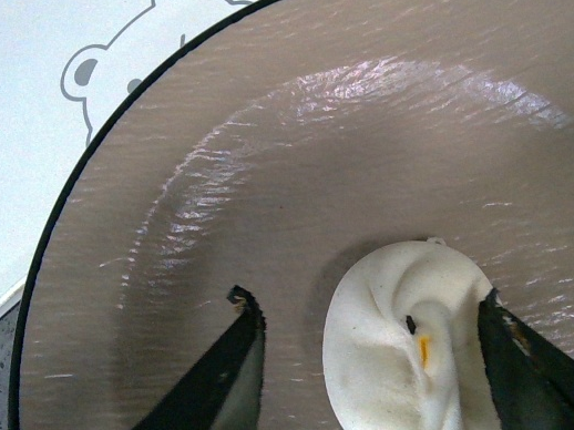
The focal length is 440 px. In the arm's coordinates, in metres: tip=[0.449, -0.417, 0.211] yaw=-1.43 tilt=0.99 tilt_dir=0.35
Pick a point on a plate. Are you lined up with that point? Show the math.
Plate: at (484, 106)
Where the gripper would land if it went straight down: (366, 319)
Offset right in the image ≈ 0.035 m
Offset up in the image ≈ 0.064 m
Image right, in the arm's axes = (cos(yaw), sin(yaw)) = (cos(-1.43), sin(-1.43)) = (0.140, -0.990)
Image up, in the arm's axes = (-sin(yaw), cos(yaw)) = (0.990, 0.140)
Move = offset right · image right + offset up · image up = 0.035 · (0.140, -0.990) + 0.064 · (0.990, 0.140) = (0.068, -0.026) m
Goal = tip + move = (0.449, -0.417) + (0.068, -0.026) = (0.517, -0.443) m
Length of the move = √(0.068² + (-0.026)²) = 0.073 m
Lined up (within 0.02 m)? 0.073 ≥ 0.02, so no
